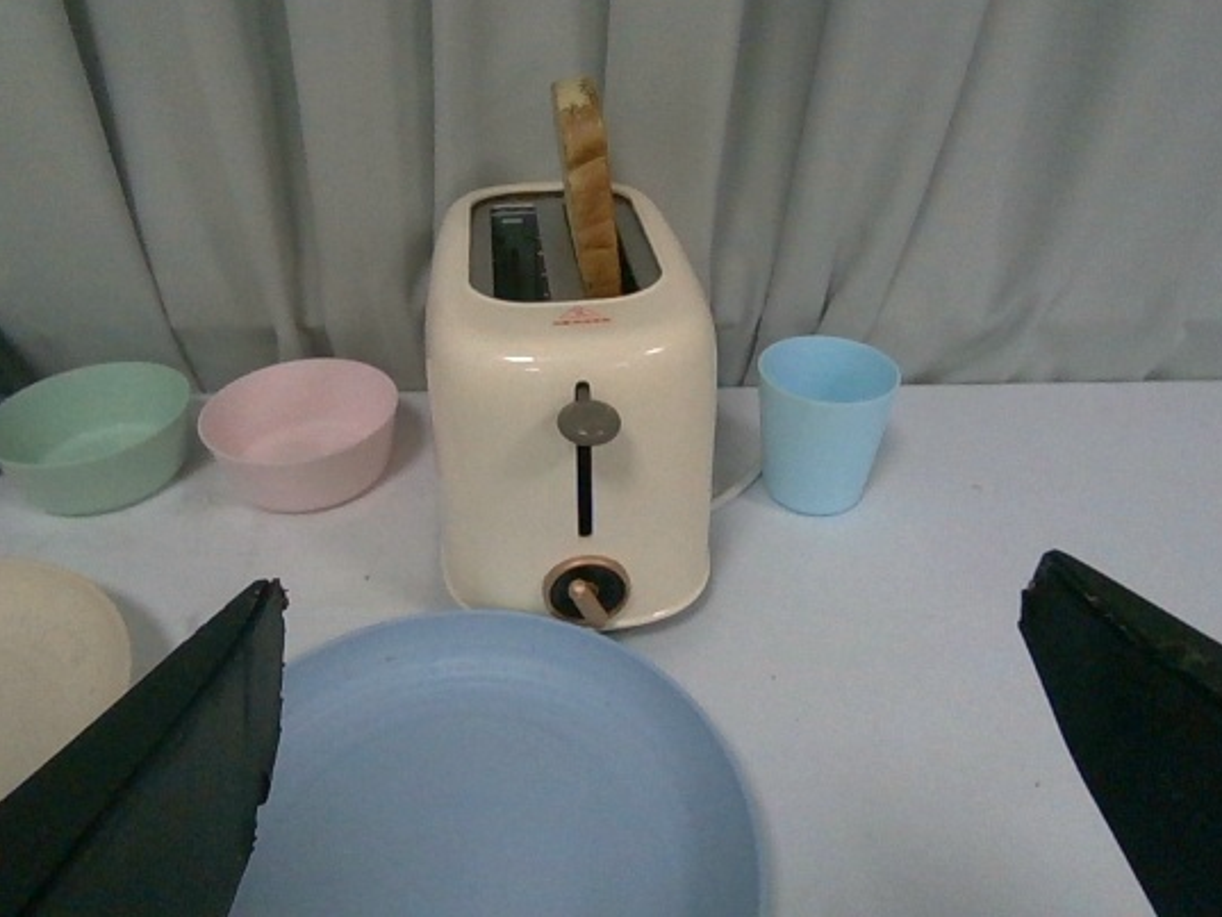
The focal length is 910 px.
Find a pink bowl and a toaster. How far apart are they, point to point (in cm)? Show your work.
Pink bowl: pixel (299, 433), depth ≈ 58.9 cm
Toaster: pixel (572, 403), depth ≈ 36.1 cm
Gap across the image ≈ 17.2 cm
Depth gap = 58.9 - 36.1 = 22.8 cm
Total distance = √(gap across the image² + depth gap²) = √(17.2² + 22.8²) = 28.6 cm
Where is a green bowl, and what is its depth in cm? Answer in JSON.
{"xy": [92, 410], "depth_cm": 58.5}
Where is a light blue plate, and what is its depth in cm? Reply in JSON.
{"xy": [481, 763], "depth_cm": 37.4}
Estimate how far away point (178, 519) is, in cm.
52.6
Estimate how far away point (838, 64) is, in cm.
49.2
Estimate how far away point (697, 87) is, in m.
0.495
